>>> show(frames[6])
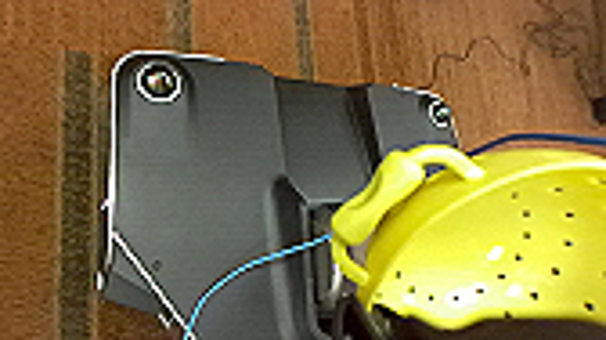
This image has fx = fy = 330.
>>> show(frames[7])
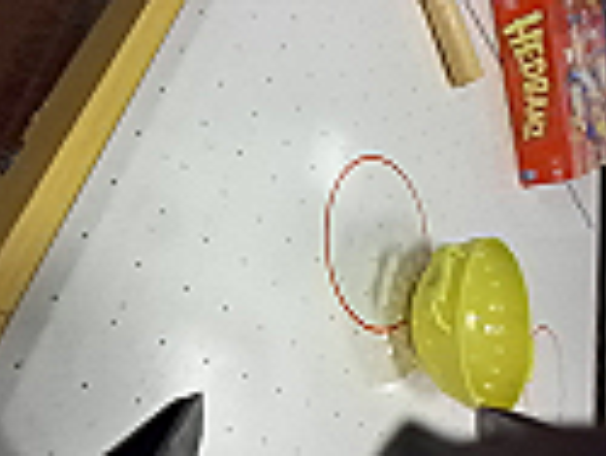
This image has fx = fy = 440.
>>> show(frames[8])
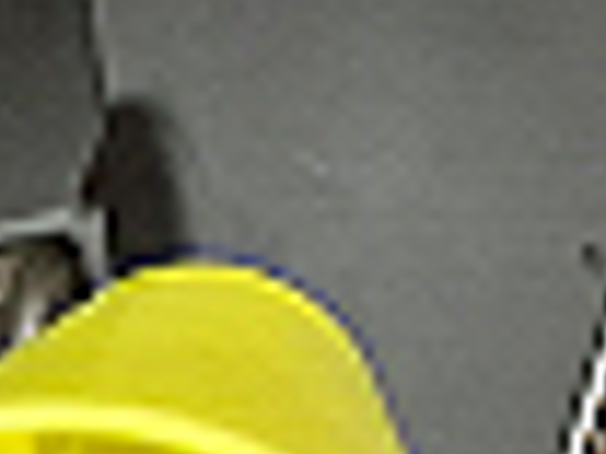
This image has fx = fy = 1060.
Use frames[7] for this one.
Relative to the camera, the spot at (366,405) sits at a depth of 11.7 inches.
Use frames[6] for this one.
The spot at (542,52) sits 60.0 inches from the camera.
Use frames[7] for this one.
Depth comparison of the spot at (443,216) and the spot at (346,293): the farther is the spot at (443,216).
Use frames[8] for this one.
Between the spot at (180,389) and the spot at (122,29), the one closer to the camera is the spot at (180,389).
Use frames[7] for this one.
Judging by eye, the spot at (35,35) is 33.9 inches from the camera.
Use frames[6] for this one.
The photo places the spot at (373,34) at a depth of 40.7 inches.
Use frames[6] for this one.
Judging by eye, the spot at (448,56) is 47.1 inches from the camera.
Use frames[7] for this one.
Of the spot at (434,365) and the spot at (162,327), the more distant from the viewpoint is the spot at (434,365).
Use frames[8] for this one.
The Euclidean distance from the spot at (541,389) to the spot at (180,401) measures 12.0 inches.
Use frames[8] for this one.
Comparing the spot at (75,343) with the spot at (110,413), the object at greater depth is the spot at (75,343).
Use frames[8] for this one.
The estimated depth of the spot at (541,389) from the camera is 15.7 inches.
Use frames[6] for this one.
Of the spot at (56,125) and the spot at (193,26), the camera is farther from the spot at (193,26).
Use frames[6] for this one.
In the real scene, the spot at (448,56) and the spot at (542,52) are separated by 26.8 inches, point to point.
